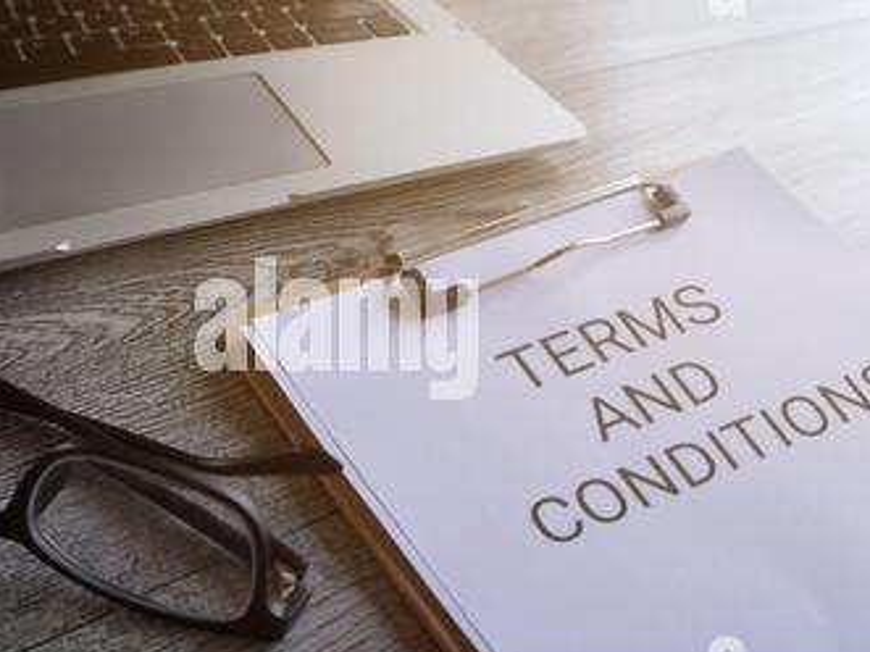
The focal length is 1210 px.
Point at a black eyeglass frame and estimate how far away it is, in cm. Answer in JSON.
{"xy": [95, 445], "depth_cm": 27.8}
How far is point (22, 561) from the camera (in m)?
0.279
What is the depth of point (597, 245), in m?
0.350
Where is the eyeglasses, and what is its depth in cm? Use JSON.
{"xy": [69, 487], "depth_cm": 29.4}
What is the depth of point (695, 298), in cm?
33.7
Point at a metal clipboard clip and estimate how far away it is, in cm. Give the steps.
Pixel: (647, 190)
Edges: (392, 279), (679, 198)
Size in pixels = sqrt((679 - 392)^2 + (279 - 198)^2) = 298 px
Real size: about 8.8 cm
Distance from the camera = focal length * real size / size in pixels = 1210 * 8.8 / 298 = 35.7 cm
